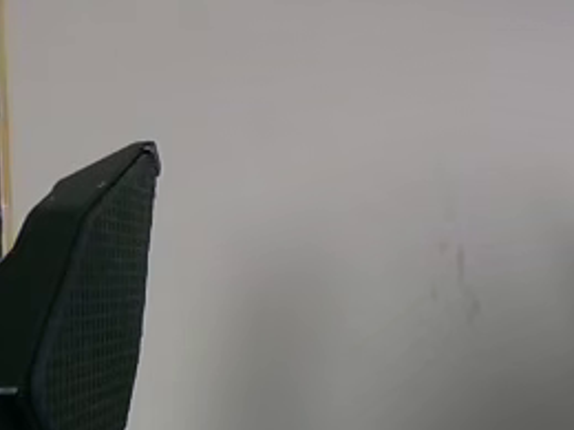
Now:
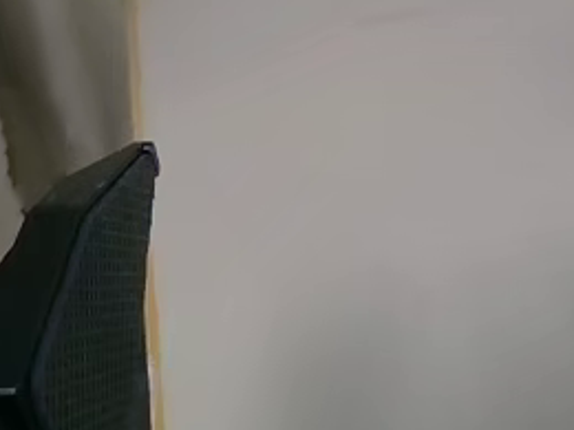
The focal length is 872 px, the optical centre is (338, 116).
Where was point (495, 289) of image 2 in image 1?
[339, 115]
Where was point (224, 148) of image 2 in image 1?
[85, 6]
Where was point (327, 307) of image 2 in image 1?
[181, 140]
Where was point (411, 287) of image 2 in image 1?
[261, 118]
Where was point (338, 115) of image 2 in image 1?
out of view
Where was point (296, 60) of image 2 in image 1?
out of view
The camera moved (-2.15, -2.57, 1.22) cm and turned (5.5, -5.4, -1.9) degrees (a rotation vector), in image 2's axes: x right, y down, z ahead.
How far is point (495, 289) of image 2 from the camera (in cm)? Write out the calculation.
In image 1: (339, 115)
Lens distortion: small
With the camera's turn undone = (339, 115) rotated by (-5.5, 5.4, 1.9) degrees = (420, 201)
Parallax in y = 201 - 289 = -88 px
Pixels from centre = 201 - 116 = 85 px
Depth = (focal length * move down - pixels from centre * move ahead) / parallax = (872 * (-2.57) - 85 * 1.22) / (-88) = (-2241.04 - 103.7) / (-88) = -2344.74 / (-88) = 26.6 cm
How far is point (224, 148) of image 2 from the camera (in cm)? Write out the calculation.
In image 1: (85, 6)
Lens distortion: small
With the camera's turn undone = (85, 6) rotated by (-5.5, 5.4, 1.9) degrees = (176, 85)
Parallax in y = 85 - 148 = -63 px
Pixels from centre = 85 - 116 = -31 px
Depth = (focal length * move down - pixels from centre * move ahead) / parallax = (872 * (-2.57) - (-31) * 1.22) / (-63) = (-2241.04 - (-37.82)) / (-63) = -2203.22 / (-63) = 35.0 cm
